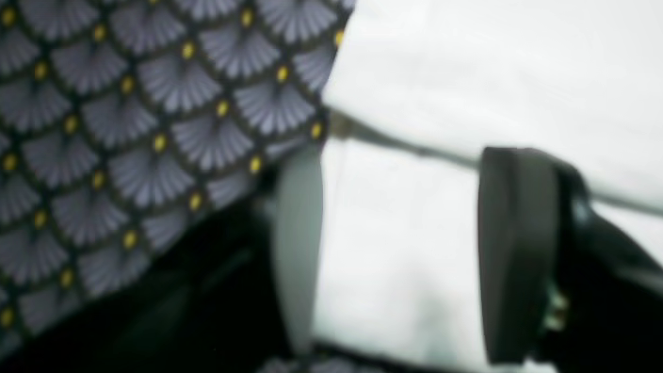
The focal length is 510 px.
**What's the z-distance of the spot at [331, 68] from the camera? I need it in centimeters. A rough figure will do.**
21 centimeters

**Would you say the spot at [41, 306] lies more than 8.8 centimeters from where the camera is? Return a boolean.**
true

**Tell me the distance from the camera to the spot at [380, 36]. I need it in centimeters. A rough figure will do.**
21 centimeters

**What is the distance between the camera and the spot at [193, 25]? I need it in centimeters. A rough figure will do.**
22 centimeters

